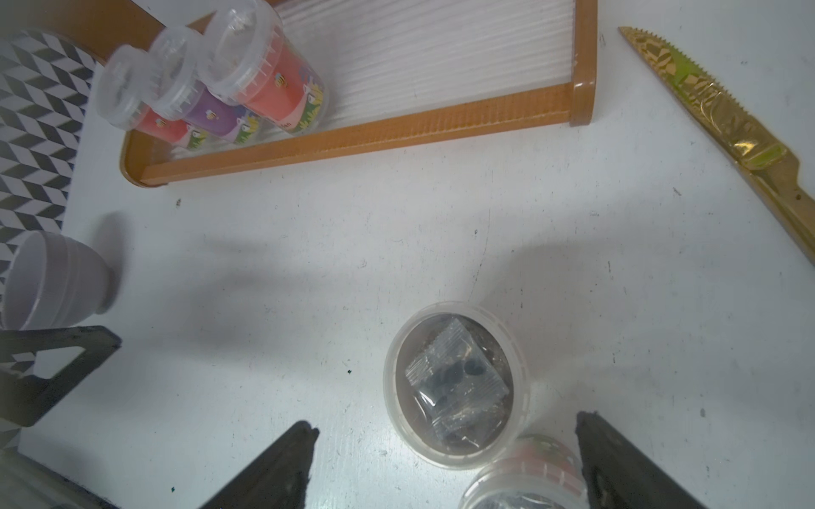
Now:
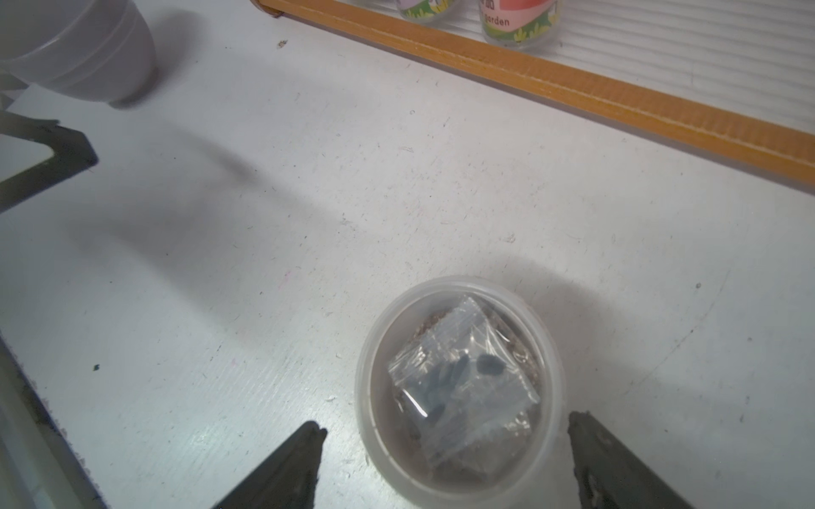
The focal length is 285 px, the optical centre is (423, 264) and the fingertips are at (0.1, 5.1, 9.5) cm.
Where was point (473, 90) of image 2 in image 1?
[304, 170]
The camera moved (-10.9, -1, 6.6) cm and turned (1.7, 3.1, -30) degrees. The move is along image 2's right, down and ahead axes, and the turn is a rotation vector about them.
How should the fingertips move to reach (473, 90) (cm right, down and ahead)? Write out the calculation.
Same point in image 1: (304, 170)
Lens distortion: small
Corrected for the turn = (304, 170) rotated by (-1.7, -3.1, 30) degrees = (350, 126)
Disparity in x = 350 - 473 = -123 px
Pixels from centre = 350 - 423 = -73 px
Depth = (focal length * move right - pixels from centre * move ahead) / disparity = (285 * (-10.9) - (-73) * 6.6) / (-123) = (-3106.5 - (-481.8)) / (-123) = -2624.7 / (-123) = 21.3 cm
Right of the camera ≈ 3.8 cm
Down from the camera ≈ -12.2 cm
Offset = (right, down, depth) - fingertips = (3.8, -12.2, 21.3) - (0.1, 5.1, 9.5) = (3.7, -17.3, 11.8) cm
Would the fingertips close on that exact spot? no
